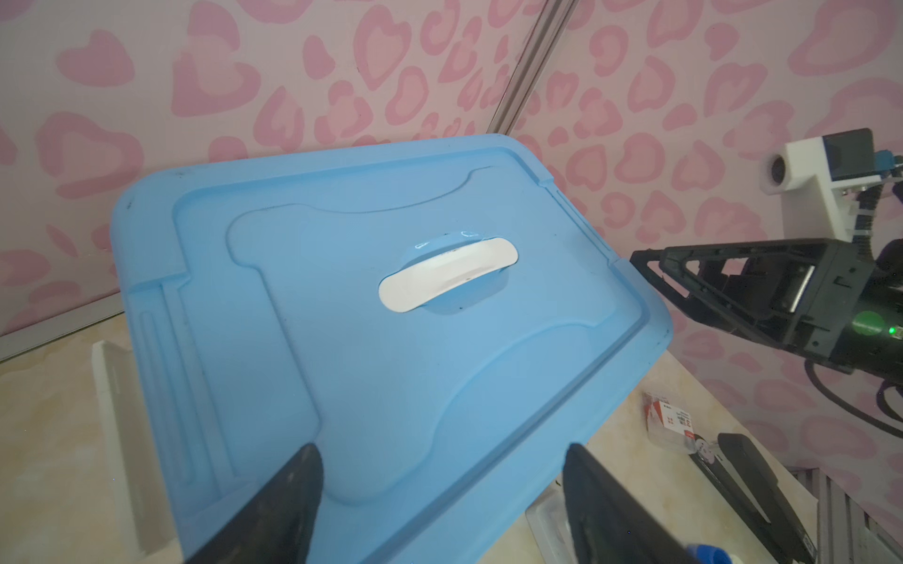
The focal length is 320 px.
**Would the white oval handle make it through a 6 cm-wide passage? Write 1 for yes and 0 for no.**
1

**hey which is further back, the blue lid or the white oval handle**
white oval handle

